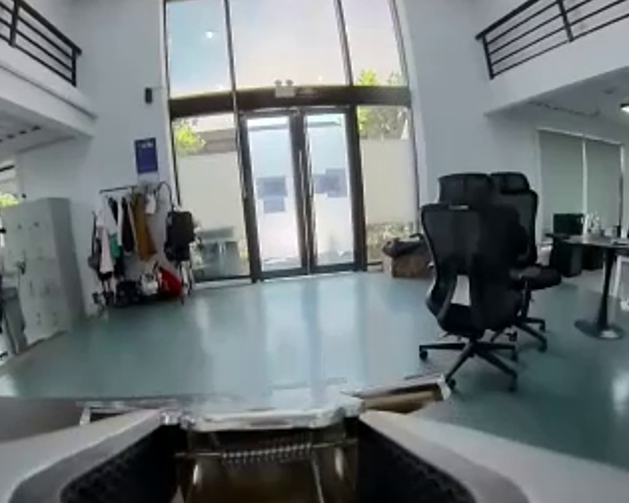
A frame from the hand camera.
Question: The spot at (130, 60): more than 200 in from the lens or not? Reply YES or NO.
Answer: NO

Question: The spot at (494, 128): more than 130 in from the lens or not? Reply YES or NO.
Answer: YES

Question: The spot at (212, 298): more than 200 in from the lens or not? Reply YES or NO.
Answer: NO

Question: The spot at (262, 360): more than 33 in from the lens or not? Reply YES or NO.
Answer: YES

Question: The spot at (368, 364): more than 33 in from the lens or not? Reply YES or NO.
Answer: YES

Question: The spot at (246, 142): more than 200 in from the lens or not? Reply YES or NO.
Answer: NO

